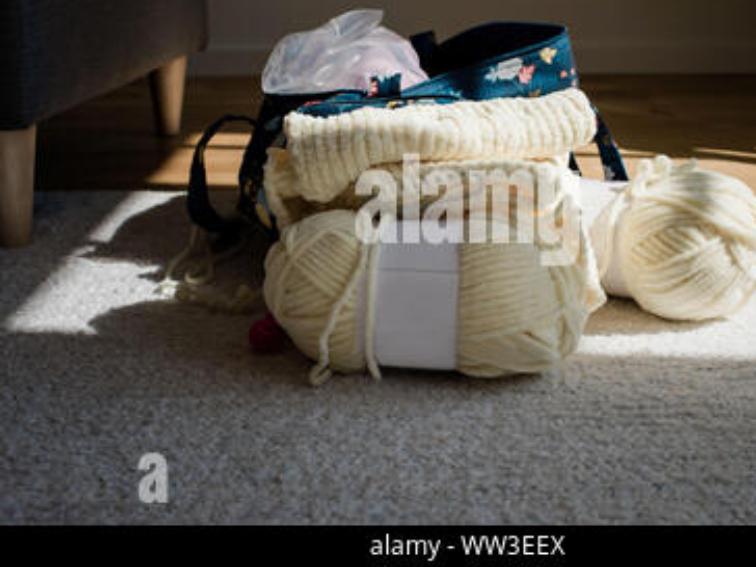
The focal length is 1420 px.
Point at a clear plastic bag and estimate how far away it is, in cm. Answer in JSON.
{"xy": [341, 57], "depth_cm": 117.1}
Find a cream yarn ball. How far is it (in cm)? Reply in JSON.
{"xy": [489, 302], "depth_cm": 90.3}
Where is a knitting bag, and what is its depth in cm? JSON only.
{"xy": [449, 82], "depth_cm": 109.2}
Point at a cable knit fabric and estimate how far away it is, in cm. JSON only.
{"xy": [457, 187], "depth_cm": 96.5}
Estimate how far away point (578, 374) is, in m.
0.940
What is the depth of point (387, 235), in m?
0.922
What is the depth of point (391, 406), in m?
0.897
